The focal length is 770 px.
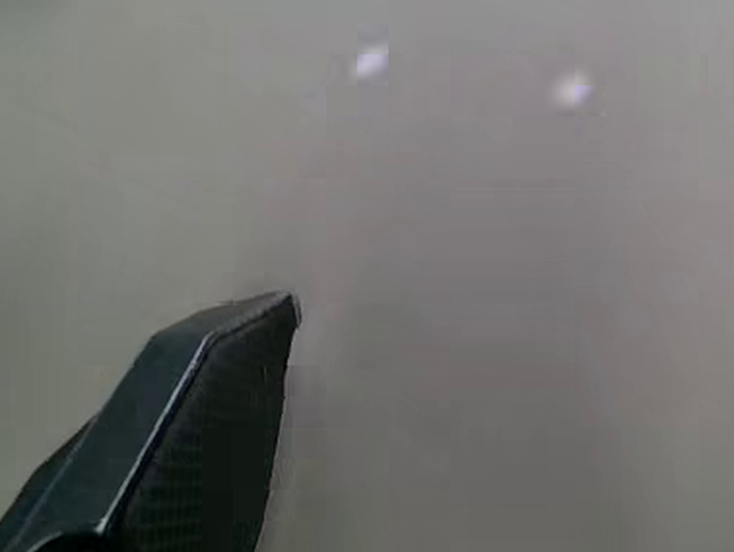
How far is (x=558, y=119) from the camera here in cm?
11.8

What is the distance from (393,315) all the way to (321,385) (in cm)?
1.4

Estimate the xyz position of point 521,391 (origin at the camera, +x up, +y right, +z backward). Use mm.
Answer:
(-15, 20, -97)

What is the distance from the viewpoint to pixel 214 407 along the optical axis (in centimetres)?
7.3

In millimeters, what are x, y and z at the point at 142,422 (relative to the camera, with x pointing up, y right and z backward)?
(-12, -19, -67)

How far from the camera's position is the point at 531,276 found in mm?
105

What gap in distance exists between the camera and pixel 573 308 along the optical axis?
0.102 metres

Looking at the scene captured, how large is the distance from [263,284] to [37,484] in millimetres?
49

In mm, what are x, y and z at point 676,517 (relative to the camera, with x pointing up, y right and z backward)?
(-29, 36, -87)

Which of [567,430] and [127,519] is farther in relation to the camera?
[567,430]

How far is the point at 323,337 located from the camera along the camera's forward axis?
104mm

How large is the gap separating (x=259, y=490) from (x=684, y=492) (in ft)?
0.163

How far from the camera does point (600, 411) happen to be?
0.309 ft

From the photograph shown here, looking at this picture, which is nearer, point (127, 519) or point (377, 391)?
point (127, 519)

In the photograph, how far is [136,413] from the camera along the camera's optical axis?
0.069m

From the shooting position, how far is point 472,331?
0.334 ft

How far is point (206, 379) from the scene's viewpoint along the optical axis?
0.239 feet

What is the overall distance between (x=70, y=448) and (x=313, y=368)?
0.037 metres

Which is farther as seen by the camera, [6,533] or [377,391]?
[377,391]
